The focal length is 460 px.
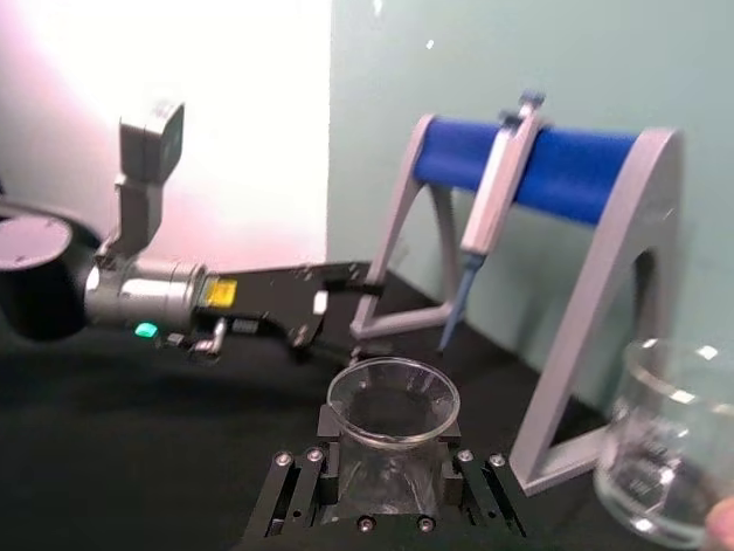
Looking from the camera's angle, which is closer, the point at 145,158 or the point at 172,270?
the point at 145,158

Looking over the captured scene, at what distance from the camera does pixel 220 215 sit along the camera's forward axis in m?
1.041

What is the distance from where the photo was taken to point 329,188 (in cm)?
109.7

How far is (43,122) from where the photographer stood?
0.859 m

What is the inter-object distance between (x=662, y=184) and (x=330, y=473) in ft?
0.947

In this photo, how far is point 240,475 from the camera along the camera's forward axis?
0.350 meters

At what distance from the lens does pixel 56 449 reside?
0.363 m

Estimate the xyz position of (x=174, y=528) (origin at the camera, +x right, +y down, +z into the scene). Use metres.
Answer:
(-0.128, 0.168, 0.303)

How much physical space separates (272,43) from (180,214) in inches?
16.30

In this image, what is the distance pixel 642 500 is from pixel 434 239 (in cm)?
45.9

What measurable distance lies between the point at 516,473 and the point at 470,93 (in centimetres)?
46.4

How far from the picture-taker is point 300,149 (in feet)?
3.450

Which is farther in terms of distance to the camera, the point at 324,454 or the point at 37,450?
the point at 37,450

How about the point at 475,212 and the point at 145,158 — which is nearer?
the point at 145,158

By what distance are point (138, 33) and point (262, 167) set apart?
34.1 cm

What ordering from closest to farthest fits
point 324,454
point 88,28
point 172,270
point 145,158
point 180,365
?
point 324,454 → point 145,158 → point 172,270 → point 180,365 → point 88,28

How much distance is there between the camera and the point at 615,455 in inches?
13.12

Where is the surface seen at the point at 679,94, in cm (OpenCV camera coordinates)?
(25.1, -14.6, 36.7)

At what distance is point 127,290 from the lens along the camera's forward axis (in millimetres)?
324

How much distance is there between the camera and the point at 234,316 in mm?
339

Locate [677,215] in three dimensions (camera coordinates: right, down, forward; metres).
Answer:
(0.217, -0.042, 0.320)

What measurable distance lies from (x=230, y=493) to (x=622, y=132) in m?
0.446

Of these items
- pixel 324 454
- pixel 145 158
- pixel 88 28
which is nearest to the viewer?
pixel 324 454
